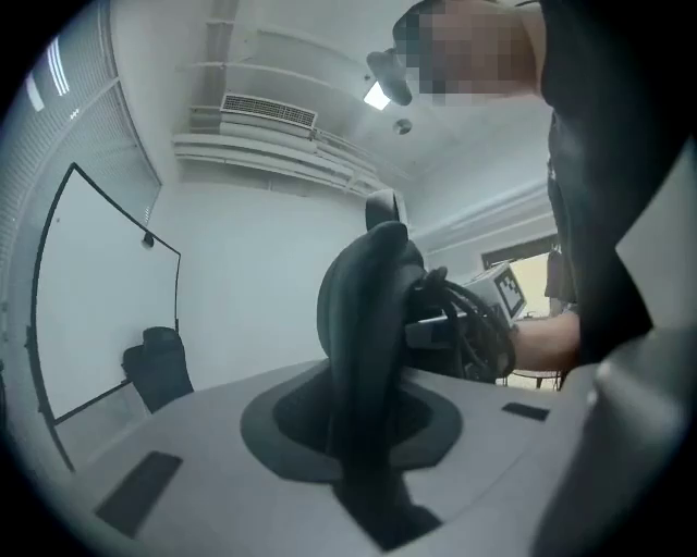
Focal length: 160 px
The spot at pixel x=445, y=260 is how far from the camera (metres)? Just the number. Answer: 2.09
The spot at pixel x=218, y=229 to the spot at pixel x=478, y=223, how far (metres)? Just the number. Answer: 2.80
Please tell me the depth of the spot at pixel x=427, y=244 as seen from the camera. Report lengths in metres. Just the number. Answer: 2.05
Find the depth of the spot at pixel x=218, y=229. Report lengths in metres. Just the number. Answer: 1.44
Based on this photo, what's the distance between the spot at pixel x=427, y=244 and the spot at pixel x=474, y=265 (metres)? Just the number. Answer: 0.69
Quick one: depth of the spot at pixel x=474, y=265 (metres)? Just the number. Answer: 1.83
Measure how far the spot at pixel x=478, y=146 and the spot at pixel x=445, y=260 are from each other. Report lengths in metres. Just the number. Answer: 1.67
